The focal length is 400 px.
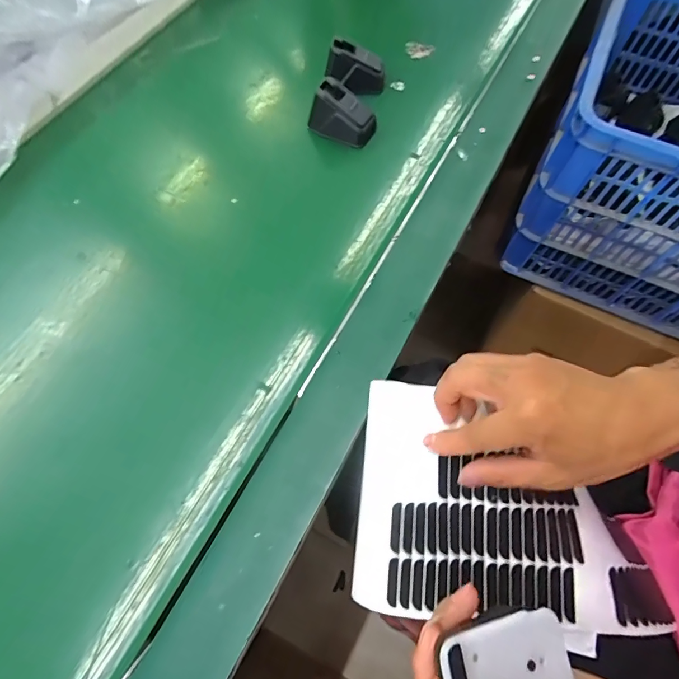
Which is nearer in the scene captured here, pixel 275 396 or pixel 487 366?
pixel 487 366

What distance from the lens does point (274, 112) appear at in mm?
1095

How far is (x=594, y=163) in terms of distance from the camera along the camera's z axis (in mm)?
548

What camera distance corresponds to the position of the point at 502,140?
1.382ft

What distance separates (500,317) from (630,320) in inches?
12.86

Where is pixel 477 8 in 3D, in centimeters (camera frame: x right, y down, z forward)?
(34.4, -82.8, 102.1)

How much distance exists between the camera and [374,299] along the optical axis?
349 millimetres

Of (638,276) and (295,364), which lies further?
(638,276)

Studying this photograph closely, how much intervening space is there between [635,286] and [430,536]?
0.58 meters

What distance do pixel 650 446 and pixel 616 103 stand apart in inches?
26.93

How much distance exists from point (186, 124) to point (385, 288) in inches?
40.35

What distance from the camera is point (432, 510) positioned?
29.4 centimetres

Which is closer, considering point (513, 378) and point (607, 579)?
point (513, 378)

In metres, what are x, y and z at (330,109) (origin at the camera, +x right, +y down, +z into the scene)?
(-0.009, -0.233, 0.413)

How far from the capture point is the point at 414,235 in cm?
37.0

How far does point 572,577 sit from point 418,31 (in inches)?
53.11

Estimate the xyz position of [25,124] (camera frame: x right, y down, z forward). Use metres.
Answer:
(-0.317, -0.217, 0.410)

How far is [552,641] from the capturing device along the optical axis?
8.22 inches

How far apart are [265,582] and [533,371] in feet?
2.31

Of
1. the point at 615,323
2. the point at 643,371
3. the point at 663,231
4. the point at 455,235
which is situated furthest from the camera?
the point at 615,323

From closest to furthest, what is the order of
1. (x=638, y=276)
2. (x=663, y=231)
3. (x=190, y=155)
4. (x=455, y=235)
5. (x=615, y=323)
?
1. (x=455, y=235)
2. (x=663, y=231)
3. (x=638, y=276)
4. (x=615, y=323)
5. (x=190, y=155)

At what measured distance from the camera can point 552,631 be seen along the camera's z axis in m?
0.21

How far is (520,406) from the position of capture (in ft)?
0.80
